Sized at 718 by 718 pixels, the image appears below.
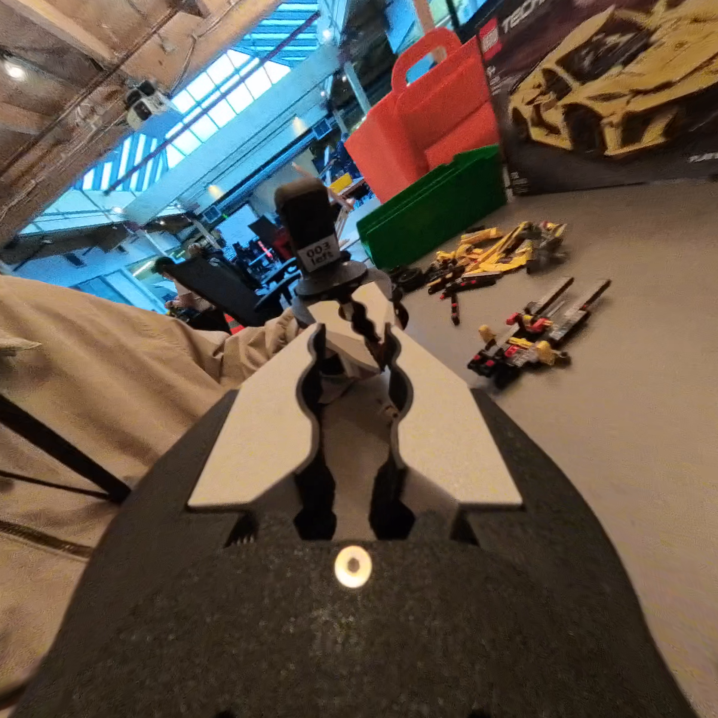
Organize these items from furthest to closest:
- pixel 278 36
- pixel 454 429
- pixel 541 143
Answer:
pixel 278 36, pixel 541 143, pixel 454 429

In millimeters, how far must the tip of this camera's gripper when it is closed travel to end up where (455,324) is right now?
256

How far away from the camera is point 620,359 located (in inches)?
8.96

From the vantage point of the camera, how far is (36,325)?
316mm

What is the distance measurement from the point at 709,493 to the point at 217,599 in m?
0.22

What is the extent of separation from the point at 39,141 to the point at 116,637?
5836mm

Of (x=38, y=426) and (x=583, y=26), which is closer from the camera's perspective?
(x=38, y=426)

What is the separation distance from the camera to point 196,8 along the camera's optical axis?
3.48 m

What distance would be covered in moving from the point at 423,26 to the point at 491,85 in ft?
17.47

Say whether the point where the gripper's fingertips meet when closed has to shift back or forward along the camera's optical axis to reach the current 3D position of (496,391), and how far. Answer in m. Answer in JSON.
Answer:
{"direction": "forward", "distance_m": 0.115}

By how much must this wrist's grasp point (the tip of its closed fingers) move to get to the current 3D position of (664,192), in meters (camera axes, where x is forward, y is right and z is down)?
(0.195, 0.352, -0.176)

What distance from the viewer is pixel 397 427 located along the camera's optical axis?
0.08 metres

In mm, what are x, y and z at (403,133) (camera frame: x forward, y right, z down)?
(707, 105, -530)

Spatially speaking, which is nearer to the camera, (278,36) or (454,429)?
(454,429)

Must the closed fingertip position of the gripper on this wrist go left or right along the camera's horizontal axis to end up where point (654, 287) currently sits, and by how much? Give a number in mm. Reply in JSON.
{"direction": "right", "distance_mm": 256}

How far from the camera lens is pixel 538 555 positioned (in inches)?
2.15

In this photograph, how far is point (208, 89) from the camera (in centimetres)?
487.6

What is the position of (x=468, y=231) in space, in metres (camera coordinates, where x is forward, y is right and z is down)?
(0.513, 0.186, -0.217)

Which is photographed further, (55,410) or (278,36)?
(278,36)

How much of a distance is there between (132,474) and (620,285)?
0.50 m

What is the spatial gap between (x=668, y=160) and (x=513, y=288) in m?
0.22

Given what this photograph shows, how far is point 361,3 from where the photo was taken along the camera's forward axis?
191.59 inches

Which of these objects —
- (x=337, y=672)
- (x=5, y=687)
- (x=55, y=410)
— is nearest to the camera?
(x=337, y=672)

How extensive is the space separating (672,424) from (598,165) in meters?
0.41

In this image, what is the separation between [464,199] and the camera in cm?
57.0

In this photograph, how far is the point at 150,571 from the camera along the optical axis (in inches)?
2.06

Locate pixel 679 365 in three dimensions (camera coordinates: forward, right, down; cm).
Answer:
(20.2, 21.5, 0.4)
